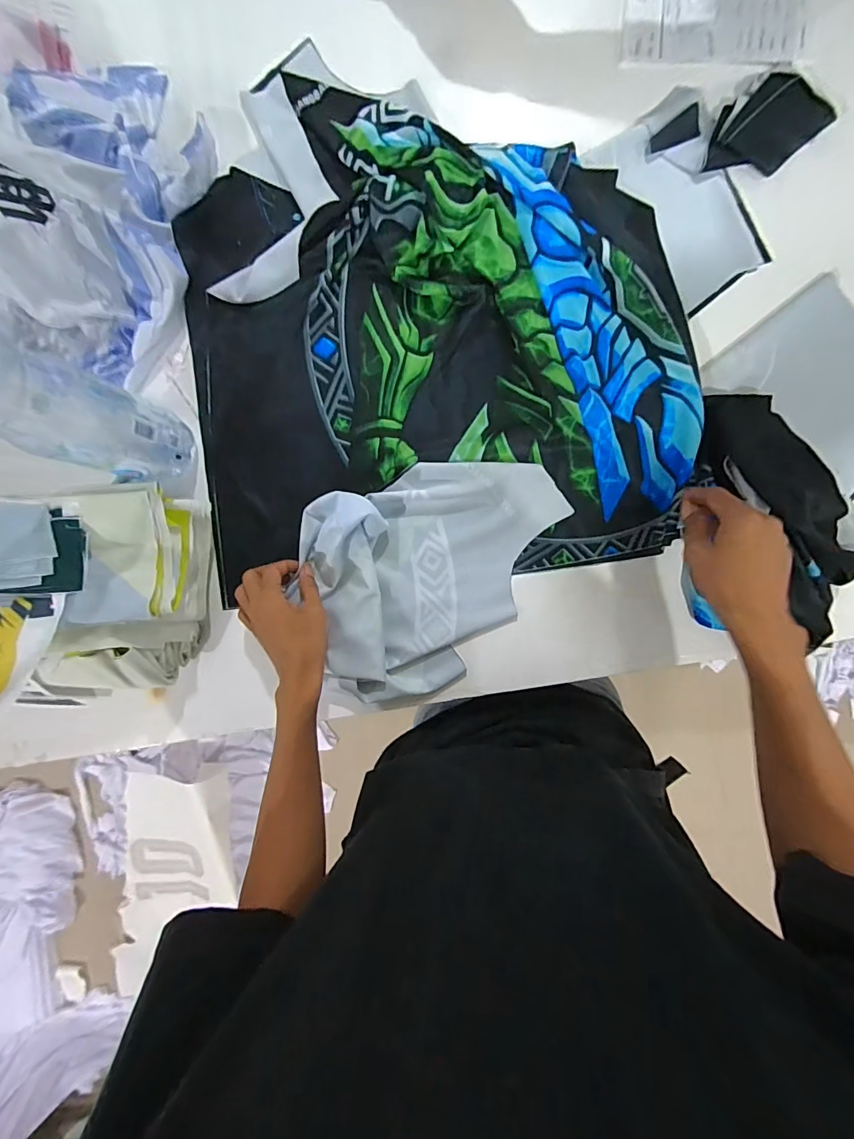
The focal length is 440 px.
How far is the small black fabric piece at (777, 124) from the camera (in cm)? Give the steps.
Edge pixels: (702, 171), (807, 81)
Actual span ≈ 14.7 cm
Apparent span = √((807 − 702)² + (171 − 81)²) = 138 px
Depth = focal length × actual span ÷ apparent span = 440 × 14.7 ÷ 138 = 46.9 cm
